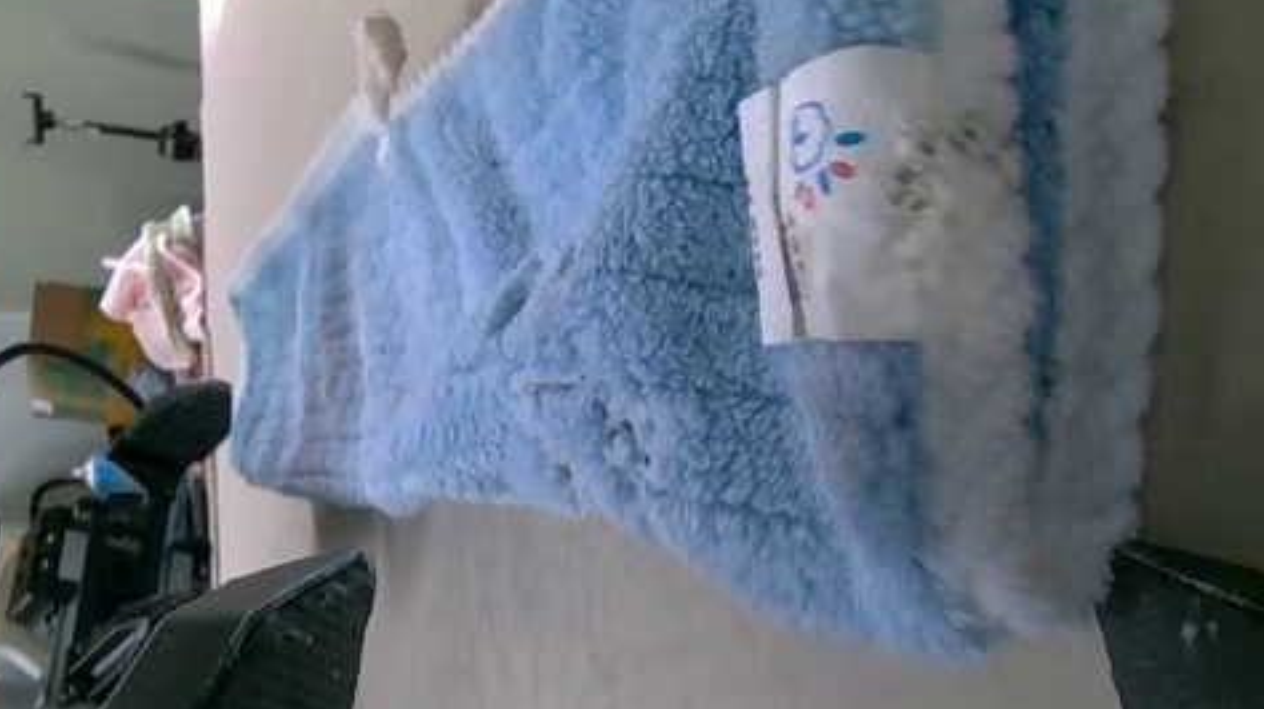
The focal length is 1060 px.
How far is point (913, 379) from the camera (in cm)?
8.4
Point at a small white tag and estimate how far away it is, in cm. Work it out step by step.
Location: (846, 193)
Endpoints: (832, 53), (849, 340)
Span in the image = sqrt((849 - 832)**2 + (340 - 53)**2) = 288 px
Actual span ~ 2.4 cm
Distance = focal length * actual span / span in the image = 1060 * 2.4 / 288 = 8.8 cm
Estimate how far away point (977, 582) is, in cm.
8.7
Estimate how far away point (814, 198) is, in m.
0.088
